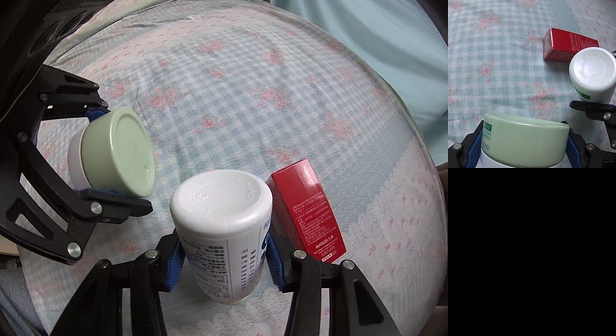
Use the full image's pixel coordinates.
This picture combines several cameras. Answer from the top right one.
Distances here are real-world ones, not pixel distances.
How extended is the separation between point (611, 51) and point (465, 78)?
12.95 inches

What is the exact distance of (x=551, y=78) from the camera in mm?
198

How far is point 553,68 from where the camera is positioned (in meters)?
0.203

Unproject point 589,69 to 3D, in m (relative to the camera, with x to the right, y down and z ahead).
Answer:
(0.052, -0.013, 0.101)

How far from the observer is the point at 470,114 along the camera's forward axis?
0.154 metres

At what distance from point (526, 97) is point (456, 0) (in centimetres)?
27.6

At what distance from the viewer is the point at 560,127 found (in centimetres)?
7.3

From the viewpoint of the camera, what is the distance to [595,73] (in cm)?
9.8

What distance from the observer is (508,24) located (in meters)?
0.201

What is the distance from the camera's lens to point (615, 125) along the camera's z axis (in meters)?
0.084

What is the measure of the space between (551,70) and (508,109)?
0.311ft

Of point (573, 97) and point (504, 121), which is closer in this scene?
point (504, 121)

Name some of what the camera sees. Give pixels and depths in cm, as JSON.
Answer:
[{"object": "bottle", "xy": [594, 74], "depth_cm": 9.8}, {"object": "pale green jar", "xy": [524, 142], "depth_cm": 6.1}, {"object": "red box", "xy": [567, 45], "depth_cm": 17.5}]

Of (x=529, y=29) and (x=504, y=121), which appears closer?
(x=504, y=121)

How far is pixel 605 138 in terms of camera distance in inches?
7.88

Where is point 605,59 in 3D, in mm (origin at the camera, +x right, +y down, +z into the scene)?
(70, -24, 97)

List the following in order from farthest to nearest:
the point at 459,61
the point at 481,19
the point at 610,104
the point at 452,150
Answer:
the point at 481,19 > the point at 459,61 > the point at 610,104 > the point at 452,150

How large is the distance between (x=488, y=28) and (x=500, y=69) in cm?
8.6
